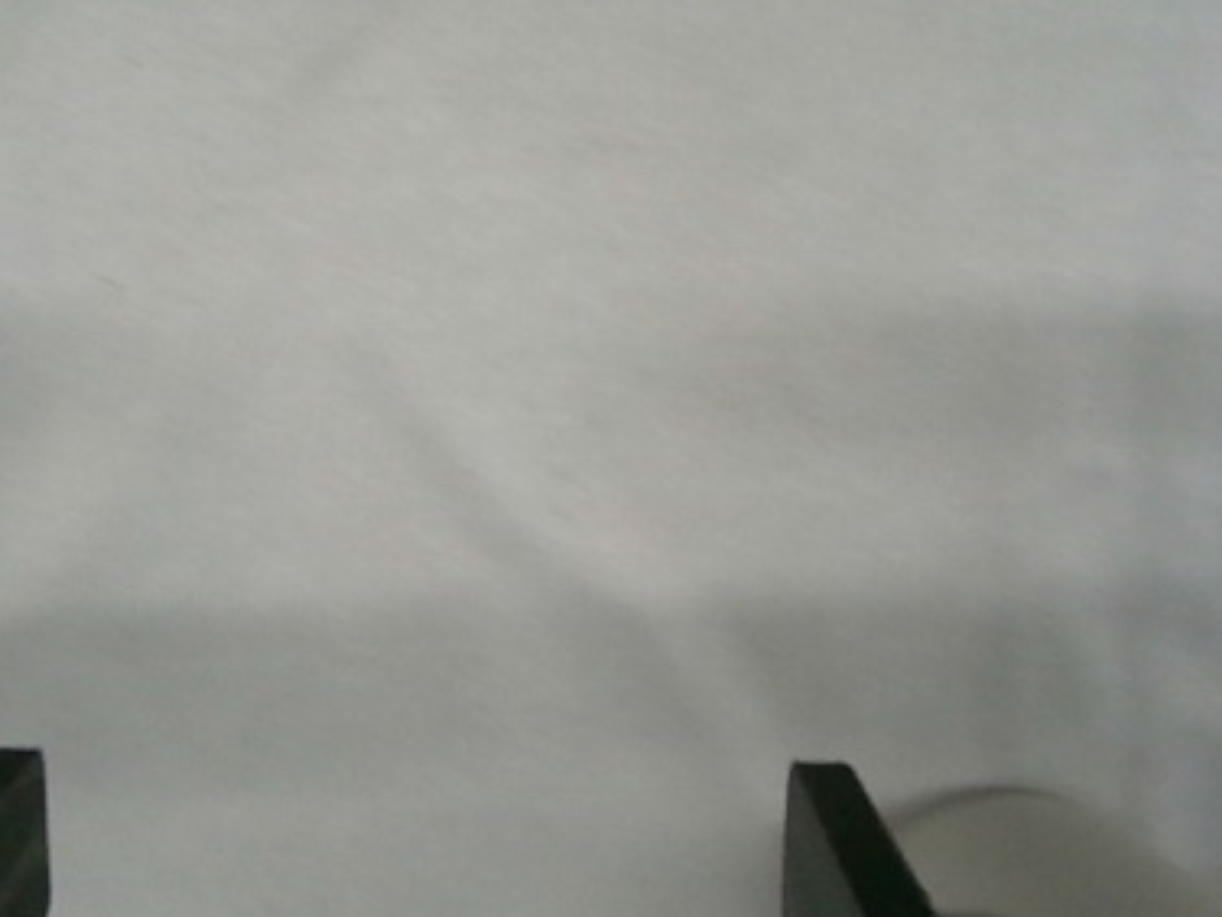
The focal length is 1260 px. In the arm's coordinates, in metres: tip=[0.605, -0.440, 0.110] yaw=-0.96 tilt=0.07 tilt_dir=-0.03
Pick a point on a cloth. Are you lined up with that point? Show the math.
Cloth: at (433, 212)
Spot straight below the gripper: (430, 610)
Offset right in the image ≈ 0.003 m
Offset up in the image ≈ 0.087 m
Image right, in the arm's axes = (cos(yaw), sin(yaw)) = (cos(-0.96), sin(-0.96)) = (0.574, -0.819)
Image up, in the arm's axes = (-sin(yaw), cos(yaw)) = (0.819, 0.574)
Move = offset right * image right + offset up * image up = 0.003 * (0.574, -0.819) + 0.087 * (0.819, 0.574) = (0.073, 0.047) m
New position = tip + move = (0.605, -0.440) + (0.073, 0.047) = (0.678, -0.393) m
Distance to move = sqrt(0.073^2 + 0.047^2) = 0.087 m
Lined up (within 0.02 m)? 0.087 >= 0.02, so no
